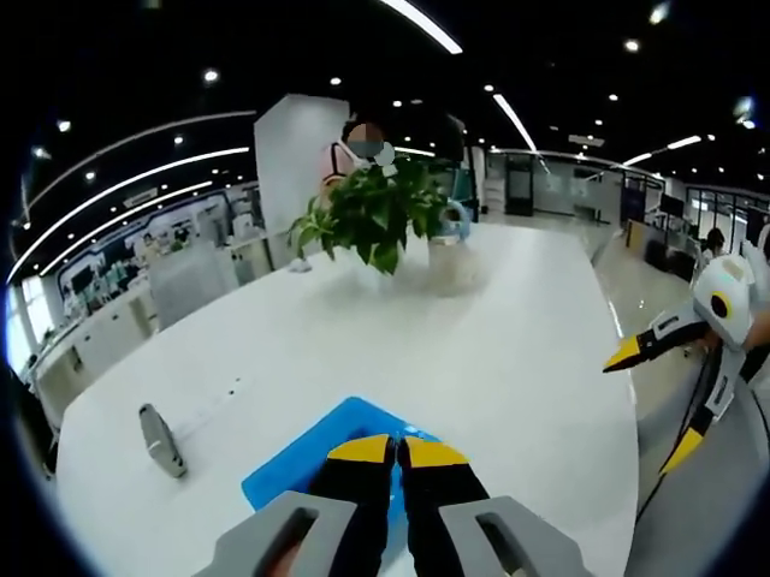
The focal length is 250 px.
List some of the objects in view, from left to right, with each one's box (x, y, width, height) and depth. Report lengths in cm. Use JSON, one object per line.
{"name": "white cabinet", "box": [227, 238, 45, 41], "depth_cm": 297.6}
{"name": "blue folder", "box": [242, 397, 196, 130], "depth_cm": 21.2}
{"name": "green potted plant", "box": [289, 157, 159, 118], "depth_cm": 49.1}

